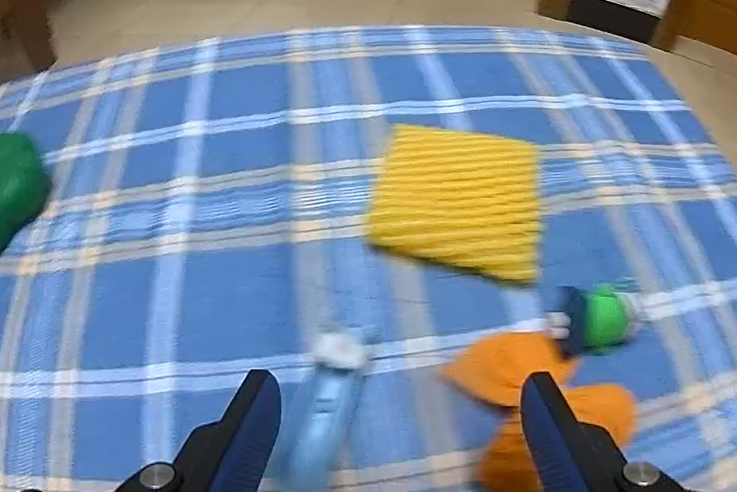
- Report the depth value at the yellow ribbed sponge cloth. Give it in inches. Just the number.
= 8.5
- How wide is the yellow ribbed sponge cloth, for grasping purposes? Give it in inches. Just the number.
= 2.9
